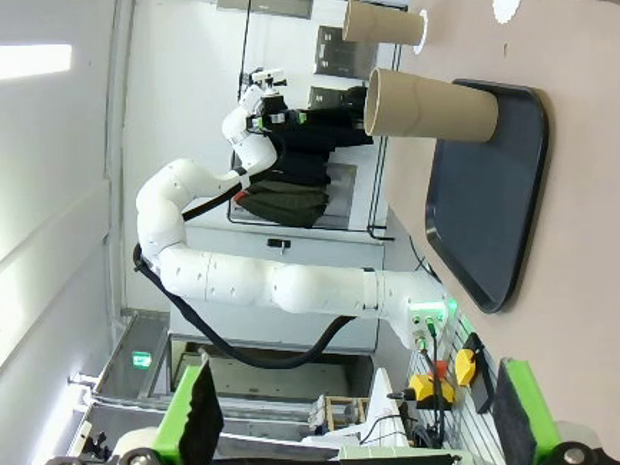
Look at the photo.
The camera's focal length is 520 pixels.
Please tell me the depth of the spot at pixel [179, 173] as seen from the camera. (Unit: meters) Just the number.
1.202
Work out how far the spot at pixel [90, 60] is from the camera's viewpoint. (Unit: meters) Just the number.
3.418
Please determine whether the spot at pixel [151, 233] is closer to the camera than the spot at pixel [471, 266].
nope
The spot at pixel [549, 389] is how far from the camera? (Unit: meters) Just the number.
0.444
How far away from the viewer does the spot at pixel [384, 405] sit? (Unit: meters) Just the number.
1.335
